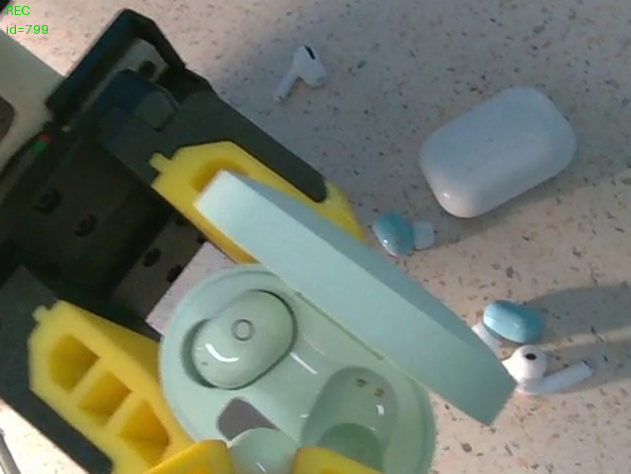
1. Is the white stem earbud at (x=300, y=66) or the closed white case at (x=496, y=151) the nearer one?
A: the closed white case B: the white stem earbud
A
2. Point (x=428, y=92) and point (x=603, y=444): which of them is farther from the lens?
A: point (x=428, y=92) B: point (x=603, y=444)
A
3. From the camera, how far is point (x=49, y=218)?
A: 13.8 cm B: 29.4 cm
A
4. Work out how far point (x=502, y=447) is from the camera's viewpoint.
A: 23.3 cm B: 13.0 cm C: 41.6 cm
A
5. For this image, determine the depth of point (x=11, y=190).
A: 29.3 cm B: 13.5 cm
B
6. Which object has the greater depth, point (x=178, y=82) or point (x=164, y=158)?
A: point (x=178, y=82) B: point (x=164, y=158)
A
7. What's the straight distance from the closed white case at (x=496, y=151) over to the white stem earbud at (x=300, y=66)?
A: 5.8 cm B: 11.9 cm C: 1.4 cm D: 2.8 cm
B
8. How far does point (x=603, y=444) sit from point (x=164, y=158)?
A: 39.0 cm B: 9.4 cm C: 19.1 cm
C
